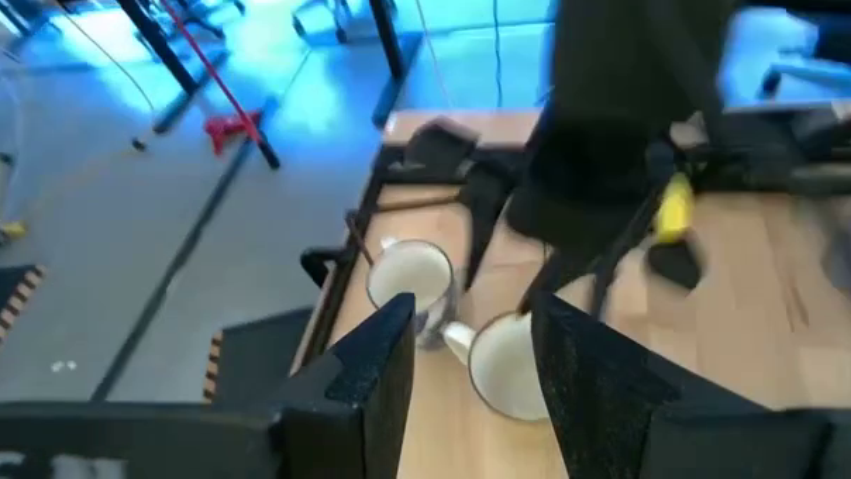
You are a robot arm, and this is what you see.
On the wrist camera, does the arm need to shift up or down to be pointed dead at the handle located at 458,333? Use a full sentence. In this camera frame, the fingers aim at the handle located at 458,333 once they move down.
How far does the hand need to go straight ahead to be even with the handle located at 458,333 in centimeters? Use a full sentence. The along-axis distance from the fingertips to the handle located at 458,333 works out to 27.8cm.
